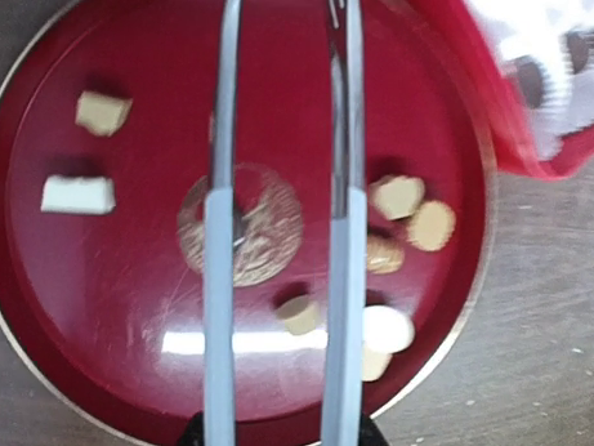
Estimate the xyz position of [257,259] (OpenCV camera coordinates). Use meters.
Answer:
(-0.023, 0.021, 0.249)

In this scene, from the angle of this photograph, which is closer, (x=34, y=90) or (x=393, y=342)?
(x=34, y=90)

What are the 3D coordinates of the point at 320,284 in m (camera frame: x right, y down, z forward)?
(0.014, 0.037, 0.260)

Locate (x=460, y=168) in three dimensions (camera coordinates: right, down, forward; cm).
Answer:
(10.3, -3.4, 25.9)

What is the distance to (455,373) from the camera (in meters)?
0.305

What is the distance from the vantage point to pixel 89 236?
0.748 ft

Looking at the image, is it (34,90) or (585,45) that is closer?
(34,90)

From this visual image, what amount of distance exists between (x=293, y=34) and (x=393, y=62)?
6.1cm

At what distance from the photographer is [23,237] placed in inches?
8.59

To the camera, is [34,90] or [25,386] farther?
[25,386]

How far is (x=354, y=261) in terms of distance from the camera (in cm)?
7.0

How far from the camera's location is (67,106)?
0.684ft

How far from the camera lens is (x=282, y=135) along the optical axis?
0.237 meters

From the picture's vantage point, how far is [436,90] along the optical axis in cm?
24.5

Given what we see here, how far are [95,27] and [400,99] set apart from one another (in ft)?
0.582

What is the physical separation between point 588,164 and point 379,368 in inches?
8.89

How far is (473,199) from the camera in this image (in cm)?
25.8

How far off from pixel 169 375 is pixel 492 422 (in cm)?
27.4

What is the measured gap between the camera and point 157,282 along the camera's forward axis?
0.796ft

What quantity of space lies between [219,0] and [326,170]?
4.45 inches

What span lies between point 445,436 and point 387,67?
0.289 meters
